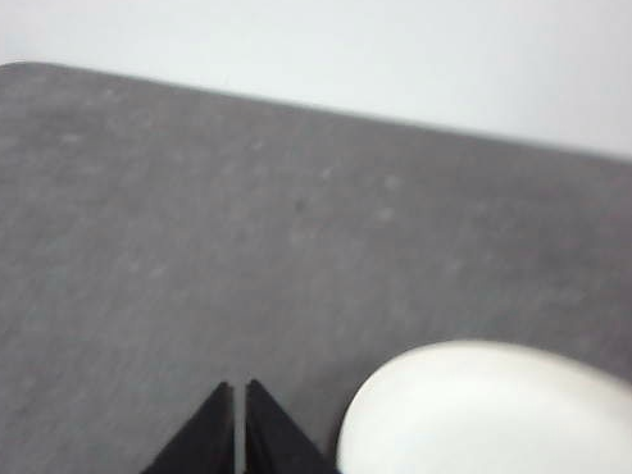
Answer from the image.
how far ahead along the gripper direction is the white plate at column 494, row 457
0.129 m
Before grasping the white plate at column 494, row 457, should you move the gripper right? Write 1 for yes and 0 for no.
1
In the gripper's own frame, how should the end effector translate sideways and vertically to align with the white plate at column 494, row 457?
right: 0.123 m / down: 0.121 m
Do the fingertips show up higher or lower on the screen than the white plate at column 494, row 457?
higher
